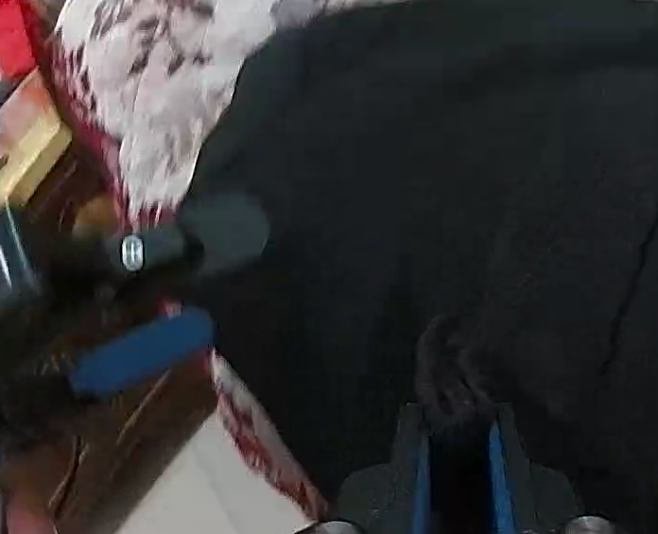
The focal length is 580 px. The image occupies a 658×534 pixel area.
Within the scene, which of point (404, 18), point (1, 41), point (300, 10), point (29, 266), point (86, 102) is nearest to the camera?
point (29, 266)

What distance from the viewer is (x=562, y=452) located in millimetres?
103

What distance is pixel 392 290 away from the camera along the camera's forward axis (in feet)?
0.55

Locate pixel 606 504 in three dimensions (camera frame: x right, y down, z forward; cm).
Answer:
(5.1, 4.6, 9.5)

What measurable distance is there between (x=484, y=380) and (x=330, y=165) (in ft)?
0.38

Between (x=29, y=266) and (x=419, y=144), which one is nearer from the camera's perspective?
(x=29, y=266)

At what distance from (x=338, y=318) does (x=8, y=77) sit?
1.58 m

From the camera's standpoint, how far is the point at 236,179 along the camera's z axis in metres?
0.25

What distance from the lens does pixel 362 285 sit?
0.580 feet

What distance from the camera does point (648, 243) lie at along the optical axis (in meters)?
0.10

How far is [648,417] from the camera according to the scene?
93 millimetres

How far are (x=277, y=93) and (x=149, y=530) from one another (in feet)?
2.39

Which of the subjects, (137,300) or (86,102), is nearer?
(137,300)

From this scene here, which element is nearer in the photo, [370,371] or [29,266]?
[29,266]

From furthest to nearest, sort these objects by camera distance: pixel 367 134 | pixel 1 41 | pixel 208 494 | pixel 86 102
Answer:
pixel 1 41, pixel 208 494, pixel 86 102, pixel 367 134

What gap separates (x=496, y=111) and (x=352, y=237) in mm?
61

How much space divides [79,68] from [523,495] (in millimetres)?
532

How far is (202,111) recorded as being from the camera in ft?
1.31

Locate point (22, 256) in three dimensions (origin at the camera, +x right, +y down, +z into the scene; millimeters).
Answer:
(-58, -2, 99)

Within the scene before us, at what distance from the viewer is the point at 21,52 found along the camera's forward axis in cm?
129.9

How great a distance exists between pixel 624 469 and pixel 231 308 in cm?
15.6

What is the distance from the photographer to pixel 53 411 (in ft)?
0.64

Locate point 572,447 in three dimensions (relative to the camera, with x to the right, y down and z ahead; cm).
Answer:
(4.6, 3.6, 10.2)
